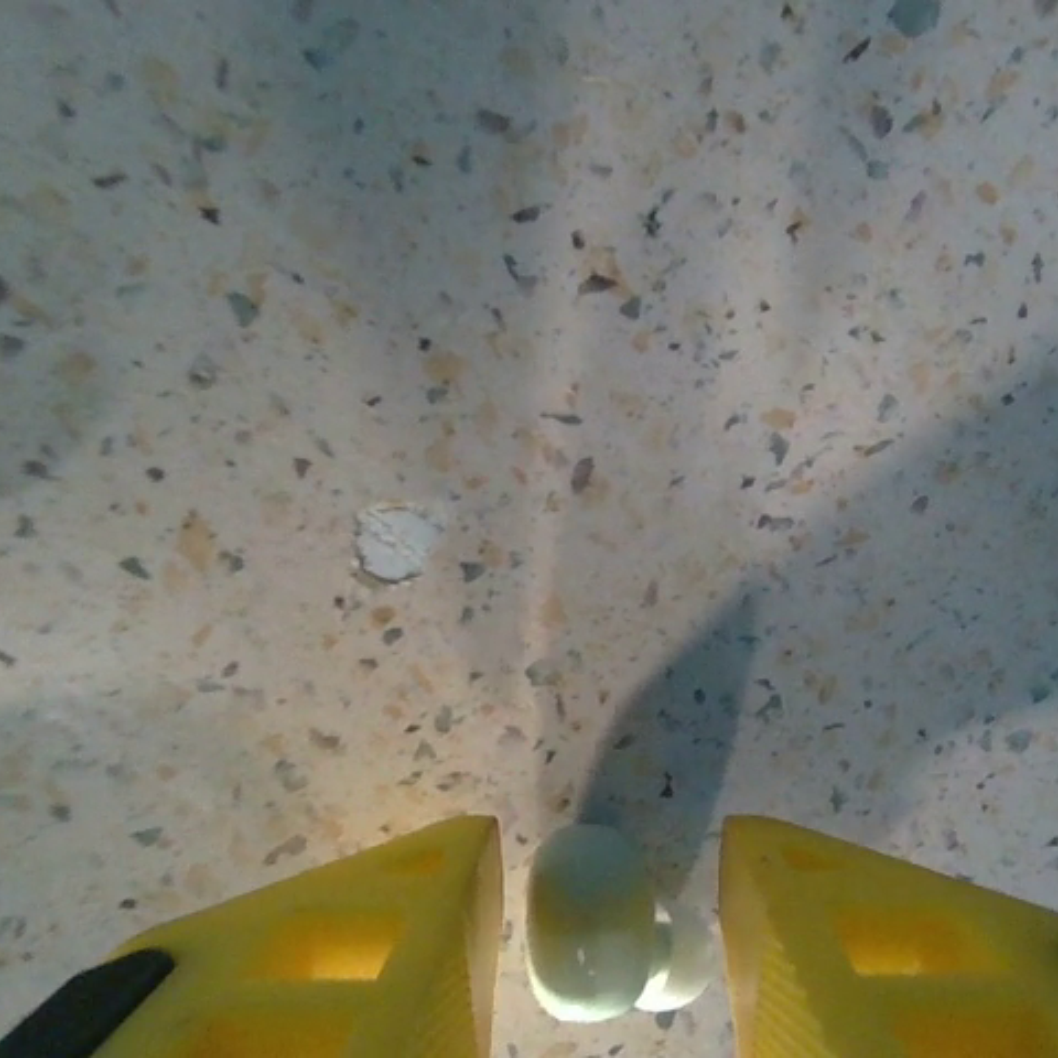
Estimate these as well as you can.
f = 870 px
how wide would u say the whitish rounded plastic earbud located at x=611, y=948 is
0.018 meters
